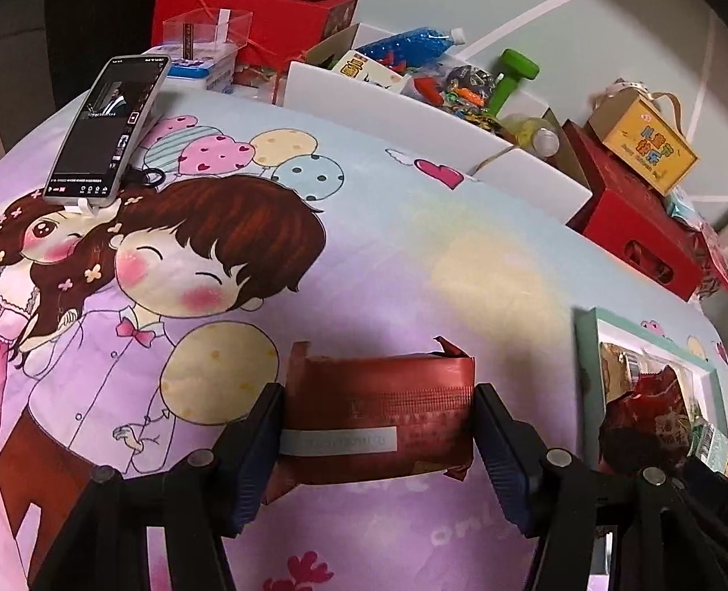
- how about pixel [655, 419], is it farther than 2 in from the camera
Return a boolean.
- true
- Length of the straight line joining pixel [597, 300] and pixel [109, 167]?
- About 47.3 cm, straight-line.
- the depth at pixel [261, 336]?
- Roughly 19.5 cm.
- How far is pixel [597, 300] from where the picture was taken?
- Close to 31.4 cm.
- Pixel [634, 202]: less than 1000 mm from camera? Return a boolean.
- true
